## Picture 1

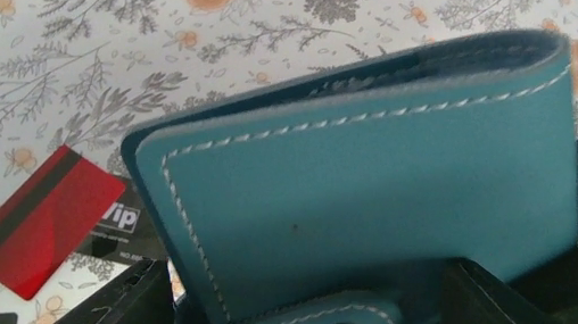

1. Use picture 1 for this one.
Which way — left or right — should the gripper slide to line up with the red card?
left
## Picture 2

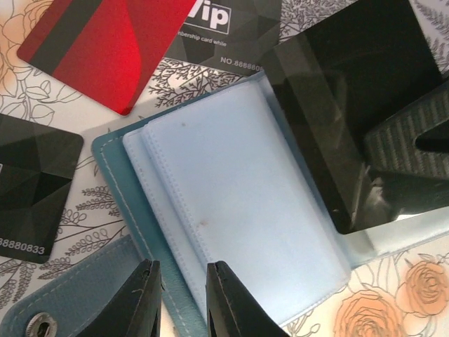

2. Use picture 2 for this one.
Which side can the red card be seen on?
left
